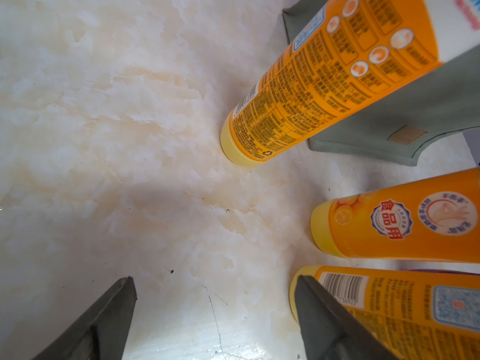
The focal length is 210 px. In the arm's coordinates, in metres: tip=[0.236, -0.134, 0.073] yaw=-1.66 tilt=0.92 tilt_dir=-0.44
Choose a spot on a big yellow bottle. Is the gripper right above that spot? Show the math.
Big yellow bottle: at (438, 317)
Where the gripper would land: (178, 279)
Offset right in the image ≈ 0.097 m
Offset up in the image ≈ -0.012 m
Image right, in the arm's axes = (cos(yaw), sin(yaw)) = (cos(-1.66), sin(-1.66)) = (-0.089, -0.996)
Image up, in the arm's axes = (-sin(yaw), cos(yaw)) = (0.996, -0.089)
Move = offset right × image right + offset up × image up = 0.097 × (-0.089, -0.996) + (-0.012) × (0.996, -0.089) = (-0.021, -0.096) m
Target = tip + move = (0.236, -0.134) + (-0.021, -0.096) = (0.215, -0.230) m
Distance to move = √((-0.021)² + (-0.096)²) = 0.098 m
Lined up (within 0.02 m)? 0.098 ≥ 0.02, so no
